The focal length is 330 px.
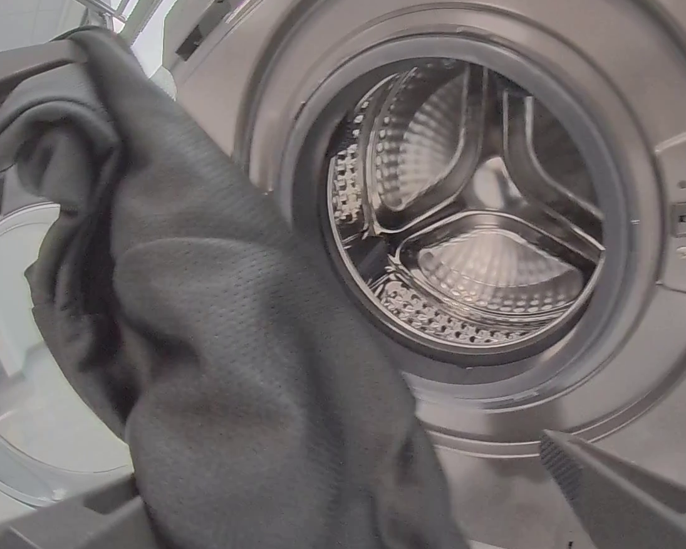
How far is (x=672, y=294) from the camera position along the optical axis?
5.75 inches

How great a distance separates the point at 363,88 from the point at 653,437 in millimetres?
387

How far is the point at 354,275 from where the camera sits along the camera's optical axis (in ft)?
1.385

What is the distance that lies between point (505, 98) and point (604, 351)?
0.387 m

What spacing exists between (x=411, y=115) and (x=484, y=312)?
37.0cm

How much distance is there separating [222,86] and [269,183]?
126 millimetres

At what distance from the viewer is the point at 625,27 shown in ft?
0.366

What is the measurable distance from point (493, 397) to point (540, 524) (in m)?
0.213

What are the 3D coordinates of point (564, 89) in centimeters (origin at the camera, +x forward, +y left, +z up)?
(15.0, -12.9, 11.2)

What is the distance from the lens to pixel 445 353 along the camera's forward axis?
35.0 centimetres

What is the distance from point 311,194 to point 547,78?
10.29 inches

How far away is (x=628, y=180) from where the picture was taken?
14.6cm

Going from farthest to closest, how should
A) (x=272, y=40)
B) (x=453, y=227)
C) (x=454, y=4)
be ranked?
(x=453, y=227)
(x=272, y=40)
(x=454, y=4)

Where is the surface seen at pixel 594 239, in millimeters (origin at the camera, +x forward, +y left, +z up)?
(399, -375, 52)

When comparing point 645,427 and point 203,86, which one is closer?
point 645,427

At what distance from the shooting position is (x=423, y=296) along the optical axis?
1.937 feet

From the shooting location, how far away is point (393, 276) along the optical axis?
2.062ft

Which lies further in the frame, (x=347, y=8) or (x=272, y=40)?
(x=272, y=40)

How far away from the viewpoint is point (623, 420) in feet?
0.622

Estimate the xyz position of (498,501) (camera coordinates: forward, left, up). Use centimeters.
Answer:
(31.1, -17.7, -27.4)

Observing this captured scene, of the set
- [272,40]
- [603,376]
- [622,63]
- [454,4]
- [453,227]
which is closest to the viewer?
[622,63]

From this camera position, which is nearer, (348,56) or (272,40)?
(348,56)

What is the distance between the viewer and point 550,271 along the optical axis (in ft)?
1.493
